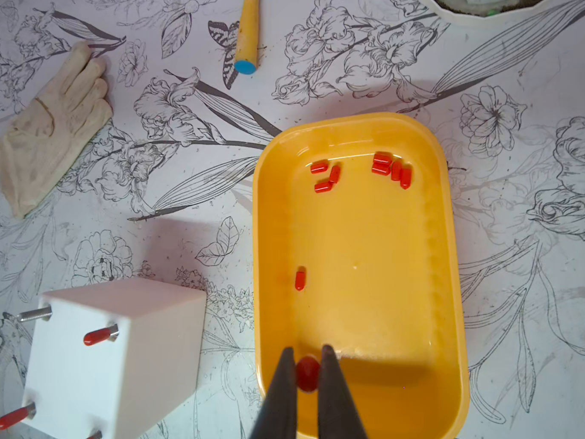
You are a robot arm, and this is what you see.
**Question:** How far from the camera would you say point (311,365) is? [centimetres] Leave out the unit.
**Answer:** 10

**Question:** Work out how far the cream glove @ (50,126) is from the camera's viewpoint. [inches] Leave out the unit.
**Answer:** 18

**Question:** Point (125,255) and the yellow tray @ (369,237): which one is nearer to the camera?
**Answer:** yellow tray @ (369,237)

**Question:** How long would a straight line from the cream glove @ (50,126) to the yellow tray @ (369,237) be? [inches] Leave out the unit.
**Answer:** 19

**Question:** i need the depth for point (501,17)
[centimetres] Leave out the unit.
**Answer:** 25

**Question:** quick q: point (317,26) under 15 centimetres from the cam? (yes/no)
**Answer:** no

